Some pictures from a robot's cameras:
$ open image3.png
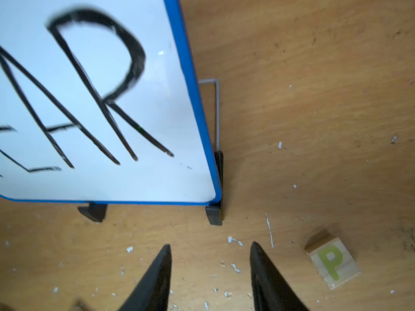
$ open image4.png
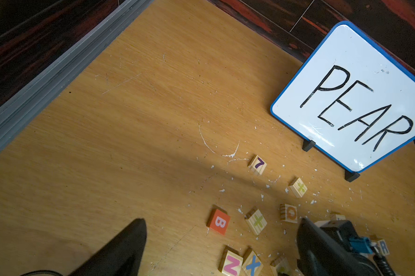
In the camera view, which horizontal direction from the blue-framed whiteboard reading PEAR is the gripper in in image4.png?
left
